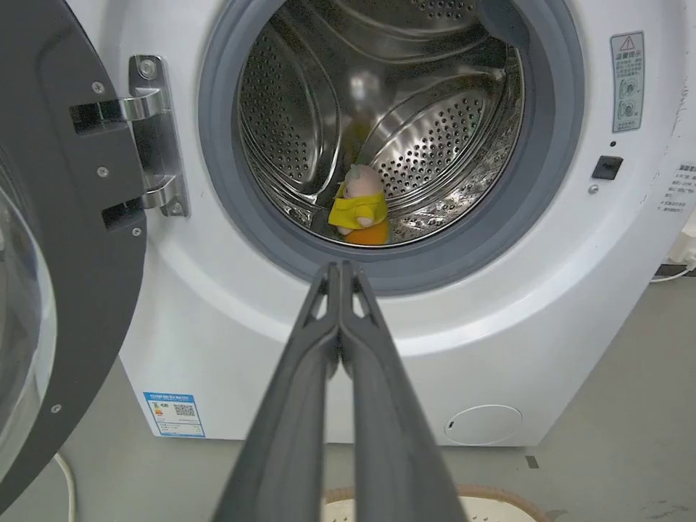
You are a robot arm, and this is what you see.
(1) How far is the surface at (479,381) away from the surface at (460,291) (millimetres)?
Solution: Approximately 145 mm.
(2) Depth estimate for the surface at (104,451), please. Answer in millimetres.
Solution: 536 mm, roughly.
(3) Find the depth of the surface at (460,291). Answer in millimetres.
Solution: 416 mm from the camera.
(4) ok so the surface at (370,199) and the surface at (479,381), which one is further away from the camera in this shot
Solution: The surface at (370,199) is further away.
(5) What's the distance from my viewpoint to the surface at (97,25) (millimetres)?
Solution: I'd estimate 282 mm.
